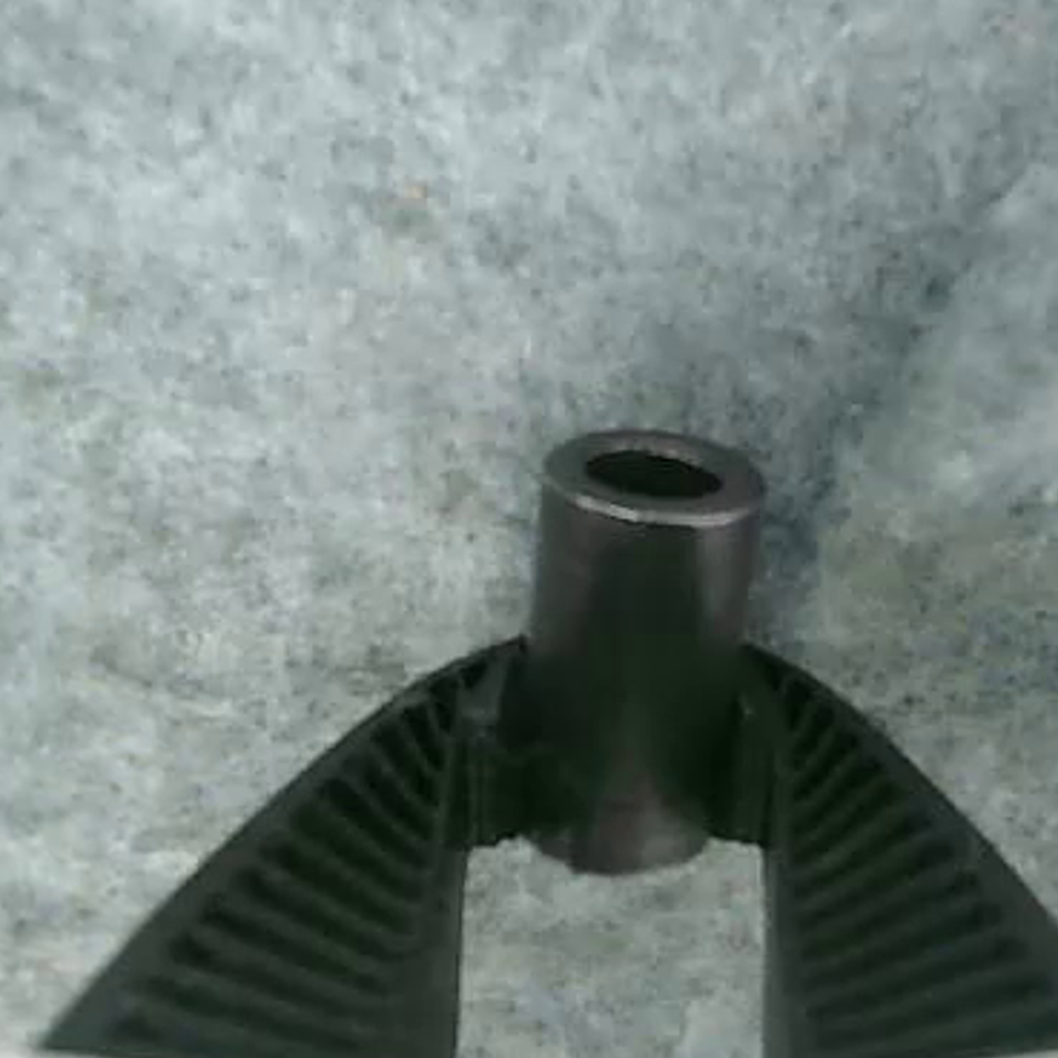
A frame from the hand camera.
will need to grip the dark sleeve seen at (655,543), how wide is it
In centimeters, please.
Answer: 1.7 centimeters
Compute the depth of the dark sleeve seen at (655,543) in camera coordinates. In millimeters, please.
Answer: 99 millimeters
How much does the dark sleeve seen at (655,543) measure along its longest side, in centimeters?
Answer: 3.9 centimeters
